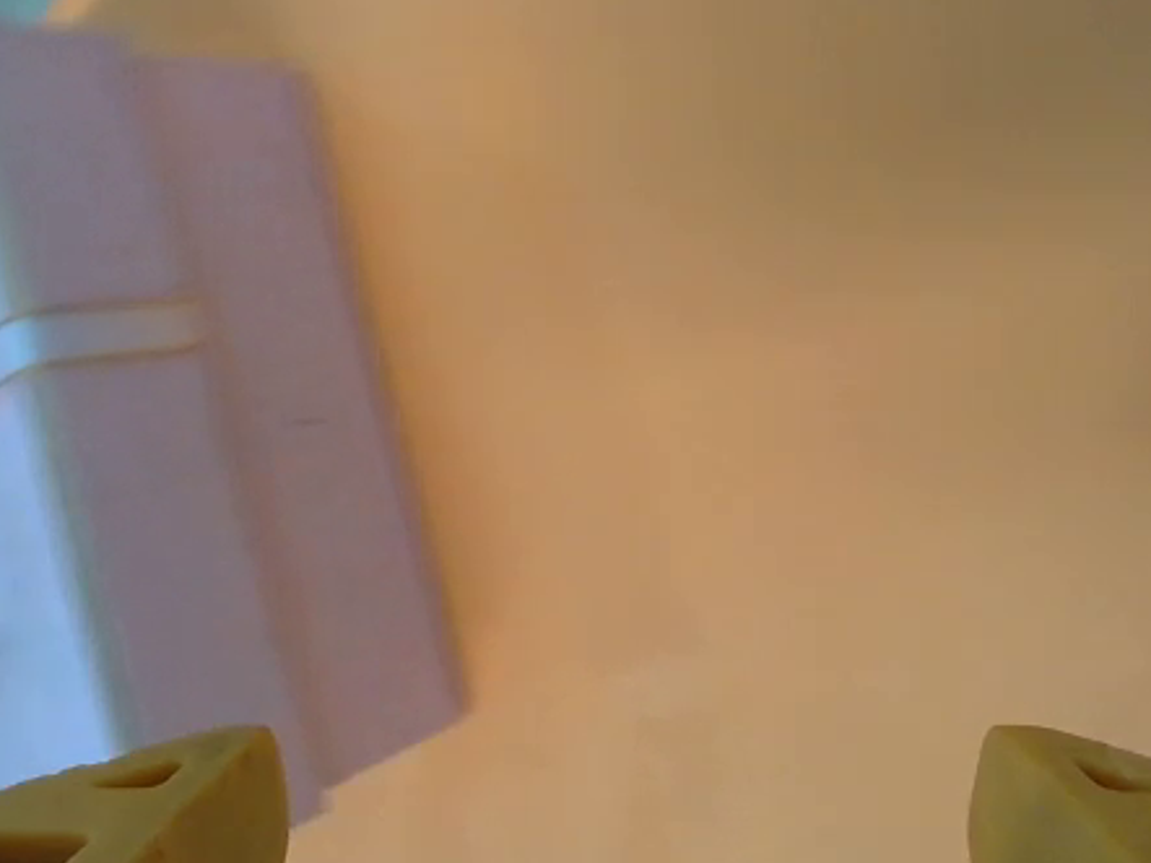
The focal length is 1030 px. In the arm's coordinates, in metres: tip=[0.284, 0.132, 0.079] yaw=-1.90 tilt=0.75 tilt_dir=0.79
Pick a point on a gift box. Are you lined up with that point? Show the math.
Gift box: pixel (89, 352)
Where the gripper would land, going straight down: (939, 582)
Error right in the picture ≈ -0.129 m
Error up in the picture ≈ 0.029 m
Picture right, in the arm's axes = (cos(yaw), sin(yaw)) = (cos(-1.90), sin(-1.90)) = (-0.323, -0.946)
Picture up, in the arm's axes = (-sin(yaw), cos(yaw)) = (0.946, -0.323)
Move = error right × picture right + error up × picture up = -0.129 × (-0.323, -0.946) + 0.029 × (0.946, -0.323) = (0.069, 0.113) m
Goal = tip + move = (0.284, 0.132) + (0.069, 0.113) = (0.353, 0.245) m
Length of the move = √(0.069² + 0.113²) = 0.132 m
Lined up (within 0.02 m)? 0.132 ≥ 0.02, so no
